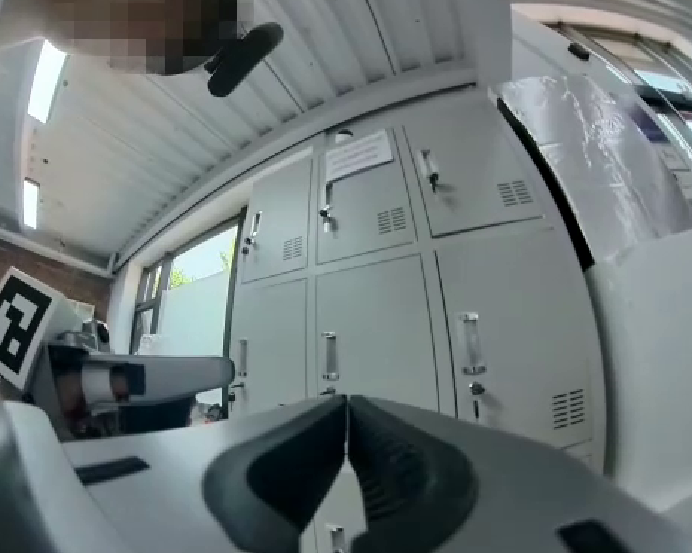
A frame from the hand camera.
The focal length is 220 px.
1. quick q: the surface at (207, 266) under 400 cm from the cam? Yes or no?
yes
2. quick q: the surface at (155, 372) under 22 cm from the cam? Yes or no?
yes
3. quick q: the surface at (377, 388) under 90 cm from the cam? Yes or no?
yes
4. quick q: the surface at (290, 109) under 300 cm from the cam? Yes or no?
yes
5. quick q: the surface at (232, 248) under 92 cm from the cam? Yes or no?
no
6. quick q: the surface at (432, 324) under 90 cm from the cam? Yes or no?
yes
